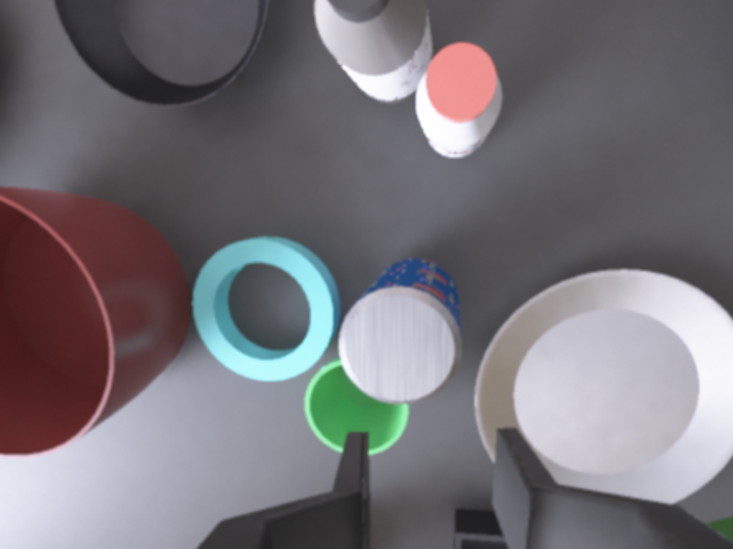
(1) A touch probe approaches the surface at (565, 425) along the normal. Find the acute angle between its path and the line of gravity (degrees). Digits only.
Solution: 0
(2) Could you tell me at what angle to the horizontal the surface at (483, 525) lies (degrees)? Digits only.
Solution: 90
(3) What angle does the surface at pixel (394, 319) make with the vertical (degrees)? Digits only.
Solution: 90
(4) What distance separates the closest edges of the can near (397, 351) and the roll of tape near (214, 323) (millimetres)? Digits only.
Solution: 26
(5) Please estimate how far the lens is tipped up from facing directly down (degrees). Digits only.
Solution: 13
